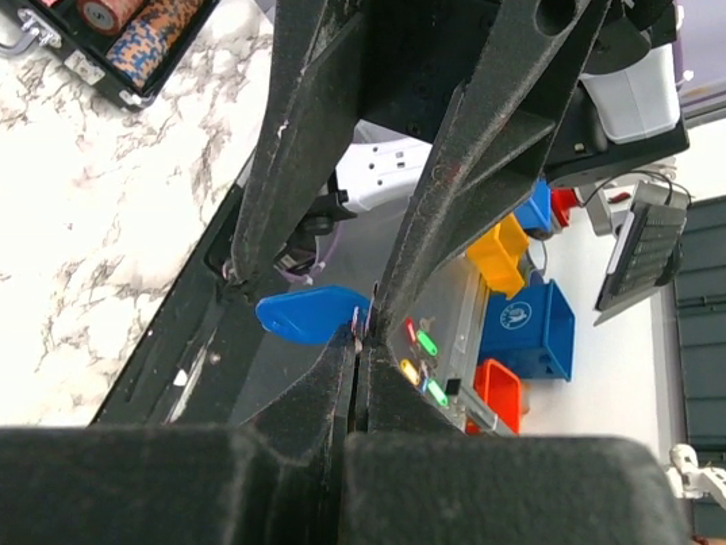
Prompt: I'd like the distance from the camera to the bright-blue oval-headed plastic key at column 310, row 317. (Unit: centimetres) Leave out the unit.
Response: 15.3

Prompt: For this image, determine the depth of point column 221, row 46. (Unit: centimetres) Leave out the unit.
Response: 65.0

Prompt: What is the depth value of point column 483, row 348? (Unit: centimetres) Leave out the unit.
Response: 244.7

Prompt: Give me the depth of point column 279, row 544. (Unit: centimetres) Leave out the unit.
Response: 5.2

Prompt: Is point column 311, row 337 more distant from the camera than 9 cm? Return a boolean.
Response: true

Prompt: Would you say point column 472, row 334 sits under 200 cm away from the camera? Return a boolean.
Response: true

